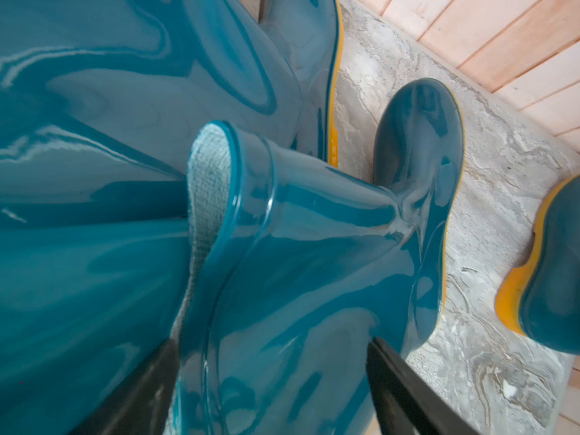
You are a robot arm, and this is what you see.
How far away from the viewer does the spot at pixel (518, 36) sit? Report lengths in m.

0.310 m

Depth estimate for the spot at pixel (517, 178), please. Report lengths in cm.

35.3 cm

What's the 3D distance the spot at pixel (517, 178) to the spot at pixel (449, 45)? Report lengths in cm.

19.4 cm

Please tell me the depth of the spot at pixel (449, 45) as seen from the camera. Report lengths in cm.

34.5 cm

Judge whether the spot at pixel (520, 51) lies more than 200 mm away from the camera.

yep

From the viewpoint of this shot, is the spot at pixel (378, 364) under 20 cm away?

yep

